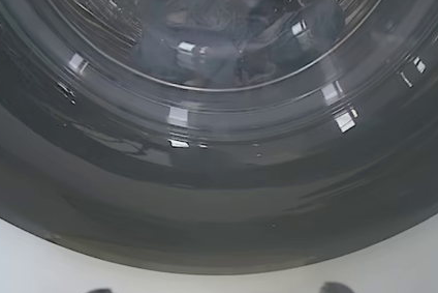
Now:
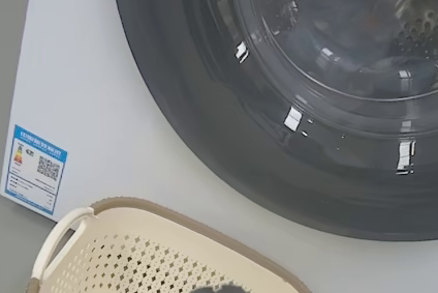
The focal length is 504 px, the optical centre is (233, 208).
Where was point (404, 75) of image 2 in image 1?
[299, 29]
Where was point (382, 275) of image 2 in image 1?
[391, 279]
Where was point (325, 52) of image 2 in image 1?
[189, 48]
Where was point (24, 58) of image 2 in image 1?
out of view
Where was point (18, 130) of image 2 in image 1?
out of view
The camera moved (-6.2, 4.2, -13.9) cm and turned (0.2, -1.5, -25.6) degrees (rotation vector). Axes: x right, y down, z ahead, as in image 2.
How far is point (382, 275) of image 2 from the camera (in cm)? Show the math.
Match in image 1: (391, 279)
Lens distortion: small
Without the rotation = (391, 279) rotated by (-0.2, 1.5, 25.6) degrees = (358, 346)
Parallax in y = 346 - 275 = 71 px
Pixels from centre = 346 - 208 = 138 px
Depth = (focal length * move down - pixels from centre * move ahead) / parallax = (504 * 4.2 - 138 * (-13.9)) / 71 = (2116.8 - (-1918.2)) / 71 = 4035 / 71 = 56.8 cm
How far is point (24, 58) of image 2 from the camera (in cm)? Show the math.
Match in image 1: out of view, so can't triangulate
Depth: about 50.6 cm
